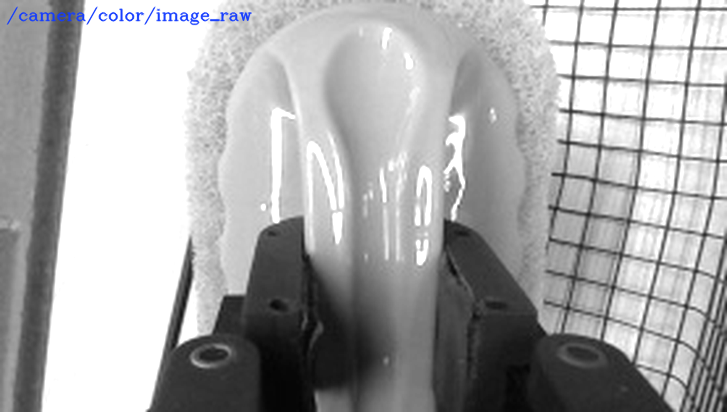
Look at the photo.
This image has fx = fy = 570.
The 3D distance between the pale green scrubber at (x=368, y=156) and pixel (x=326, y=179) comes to 0.7 centimeters.
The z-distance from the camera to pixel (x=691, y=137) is 21.6 centimeters.
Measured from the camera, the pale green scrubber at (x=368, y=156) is 8.9 centimeters away.
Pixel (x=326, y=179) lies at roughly 8.9 centimeters from the camera.
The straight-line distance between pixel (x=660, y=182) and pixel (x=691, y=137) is 1.8 centimeters.
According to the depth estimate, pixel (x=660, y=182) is 22.0 centimeters from the camera.
